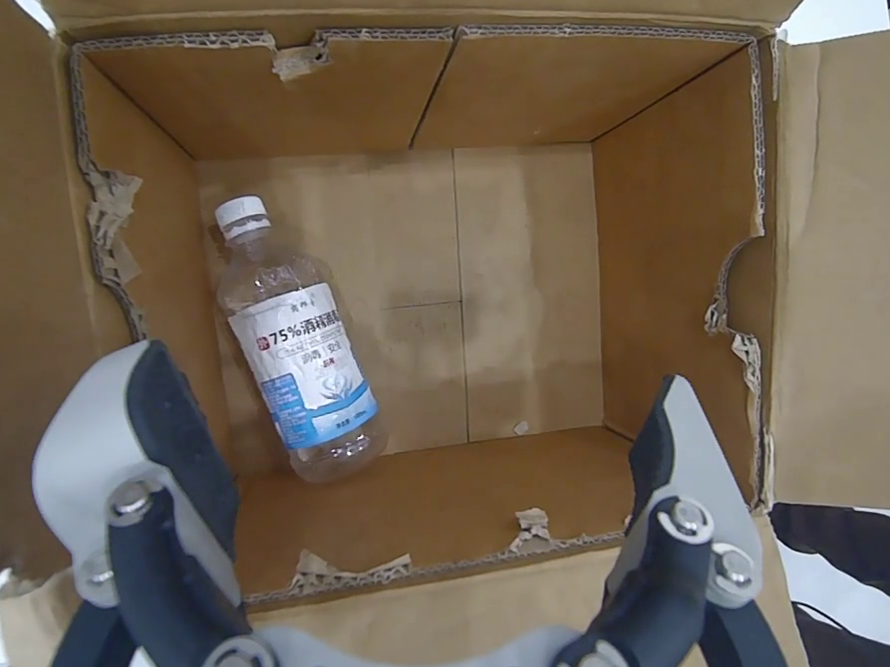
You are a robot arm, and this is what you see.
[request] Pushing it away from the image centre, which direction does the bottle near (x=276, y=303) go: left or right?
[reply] Left.
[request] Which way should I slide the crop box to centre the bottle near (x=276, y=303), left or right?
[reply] Left.
